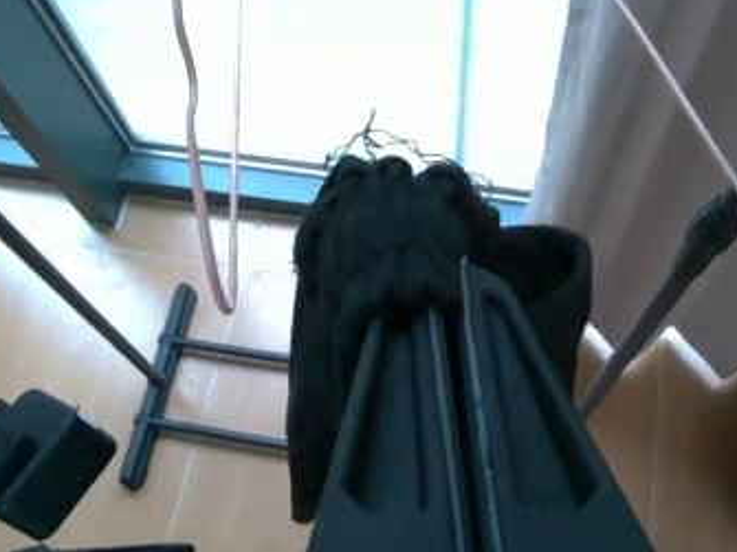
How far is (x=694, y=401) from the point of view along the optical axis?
1182mm

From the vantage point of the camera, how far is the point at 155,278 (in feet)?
4.323

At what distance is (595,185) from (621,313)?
360 mm

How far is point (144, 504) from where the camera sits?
3.832 ft

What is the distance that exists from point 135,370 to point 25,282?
0.948 ft

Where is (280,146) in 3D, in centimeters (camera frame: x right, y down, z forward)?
(-16.2, -24.1, 134.9)

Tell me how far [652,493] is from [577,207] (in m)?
0.555

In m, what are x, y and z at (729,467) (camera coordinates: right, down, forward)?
(0.599, 0.317, 1.137)

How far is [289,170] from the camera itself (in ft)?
4.421

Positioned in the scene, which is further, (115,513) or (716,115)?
(115,513)

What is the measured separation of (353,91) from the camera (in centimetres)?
117.4

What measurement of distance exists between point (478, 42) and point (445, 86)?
0.340ft

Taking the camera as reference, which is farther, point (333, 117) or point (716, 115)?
point (333, 117)

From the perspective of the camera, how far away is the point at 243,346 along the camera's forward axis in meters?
1.246

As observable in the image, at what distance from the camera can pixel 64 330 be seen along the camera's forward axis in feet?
4.275

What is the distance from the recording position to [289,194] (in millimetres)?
1317

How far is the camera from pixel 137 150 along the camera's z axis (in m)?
1.404

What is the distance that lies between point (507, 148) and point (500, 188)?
3.55 inches

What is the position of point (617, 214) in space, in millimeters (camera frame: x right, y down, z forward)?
(297, -73, 843)

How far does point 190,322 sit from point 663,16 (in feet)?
3.020
